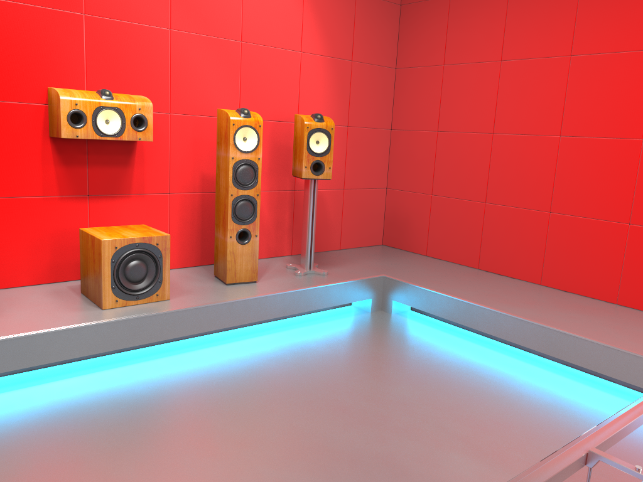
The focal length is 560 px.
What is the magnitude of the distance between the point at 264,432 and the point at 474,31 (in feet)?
10.5

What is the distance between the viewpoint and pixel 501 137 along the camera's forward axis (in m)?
3.93

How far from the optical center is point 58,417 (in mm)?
2232

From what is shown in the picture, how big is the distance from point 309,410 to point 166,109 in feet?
6.80

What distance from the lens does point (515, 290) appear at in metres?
3.61

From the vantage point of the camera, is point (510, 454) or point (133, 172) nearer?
point (510, 454)

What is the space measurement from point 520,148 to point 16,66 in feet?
10.2

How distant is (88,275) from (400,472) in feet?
6.16

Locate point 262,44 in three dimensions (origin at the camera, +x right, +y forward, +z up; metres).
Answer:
(-0.40, 3.79, 1.34)

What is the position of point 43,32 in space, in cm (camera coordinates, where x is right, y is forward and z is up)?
(-147, 294, 110)

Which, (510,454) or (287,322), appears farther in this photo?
(287,322)

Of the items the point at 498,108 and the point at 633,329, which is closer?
the point at 633,329

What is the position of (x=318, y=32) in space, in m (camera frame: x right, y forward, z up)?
(-0.02, 4.07, 1.53)

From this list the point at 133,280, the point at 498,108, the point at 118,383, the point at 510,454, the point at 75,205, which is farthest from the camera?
the point at 498,108

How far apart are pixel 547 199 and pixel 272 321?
78.2 inches

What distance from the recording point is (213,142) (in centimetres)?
369

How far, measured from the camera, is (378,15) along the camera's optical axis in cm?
441

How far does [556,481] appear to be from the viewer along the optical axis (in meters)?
0.82

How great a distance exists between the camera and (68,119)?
9.44ft

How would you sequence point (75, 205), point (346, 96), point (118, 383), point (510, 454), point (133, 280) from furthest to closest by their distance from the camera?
point (346, 96) → point (75, 205) → point (133, 280) → point (118, 383) → point (510, 454)

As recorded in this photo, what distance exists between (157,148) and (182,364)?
1.40 m

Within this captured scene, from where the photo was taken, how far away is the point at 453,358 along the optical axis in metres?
3.07

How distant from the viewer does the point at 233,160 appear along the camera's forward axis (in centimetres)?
323
